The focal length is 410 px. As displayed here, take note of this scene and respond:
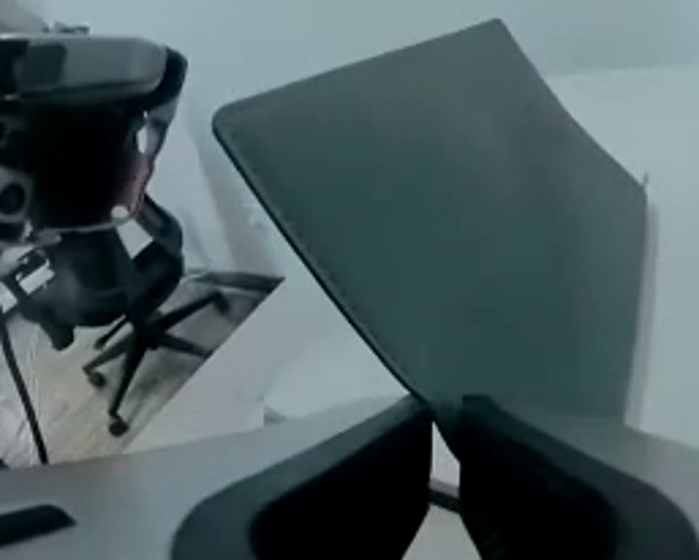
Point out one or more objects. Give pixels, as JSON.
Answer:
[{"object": "cover", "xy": [461, 226]}]

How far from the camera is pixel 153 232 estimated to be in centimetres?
151.6

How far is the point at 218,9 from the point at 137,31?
0.444m

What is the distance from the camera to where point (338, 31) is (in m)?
0.877

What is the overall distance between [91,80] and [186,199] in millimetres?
1626

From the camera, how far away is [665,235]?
17.9 centimetres

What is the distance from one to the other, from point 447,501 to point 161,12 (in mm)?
1513

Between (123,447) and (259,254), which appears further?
(259,254)

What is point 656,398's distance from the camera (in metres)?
0.117

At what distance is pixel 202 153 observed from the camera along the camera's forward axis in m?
1.440

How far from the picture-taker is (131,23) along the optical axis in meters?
1.243

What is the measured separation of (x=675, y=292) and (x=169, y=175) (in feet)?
5.853

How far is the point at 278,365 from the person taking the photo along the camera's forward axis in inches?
8.62

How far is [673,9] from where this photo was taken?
43.4cm

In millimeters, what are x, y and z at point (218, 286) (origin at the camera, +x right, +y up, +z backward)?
(-570, -36, -1835)

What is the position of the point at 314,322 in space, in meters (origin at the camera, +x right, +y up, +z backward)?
(-0.020, -0.024, -0.240)

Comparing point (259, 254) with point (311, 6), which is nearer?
point (311, 6)

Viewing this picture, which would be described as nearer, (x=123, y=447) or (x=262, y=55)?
(x=262, y=55)
